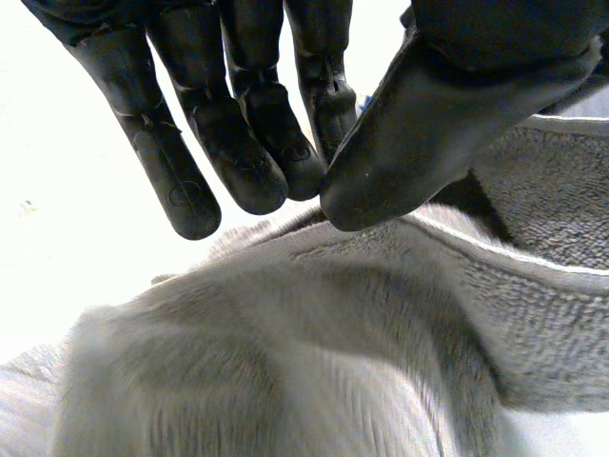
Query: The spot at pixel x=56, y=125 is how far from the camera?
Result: About 582 mm.
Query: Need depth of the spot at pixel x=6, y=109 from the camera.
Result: About 530 mm.
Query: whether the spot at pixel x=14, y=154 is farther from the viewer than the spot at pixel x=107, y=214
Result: No.
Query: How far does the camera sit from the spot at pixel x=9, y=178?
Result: About 538 mm.
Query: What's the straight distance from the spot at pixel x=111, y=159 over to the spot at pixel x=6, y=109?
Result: About 160 mm.
